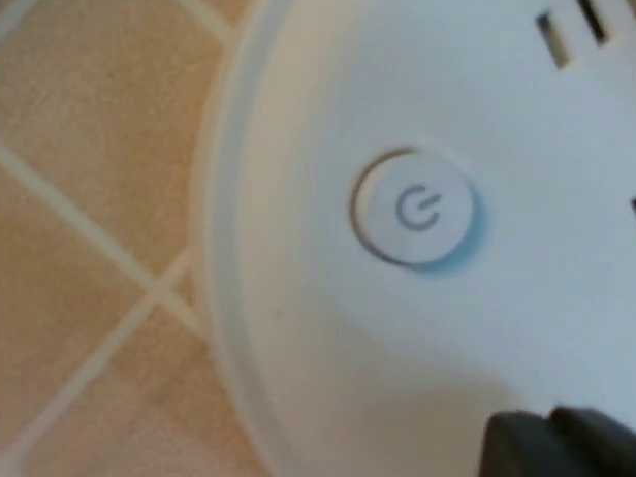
1. Judging by the image, how wide do you think the button is? [millimeters] Roughly is fine. Don't use digits.
Sixteen millimetres
2. How far is the button from me, looking through this camera? [millimeters] Roughly is fine. Don't use digits.
One hundred eighteen millimetres
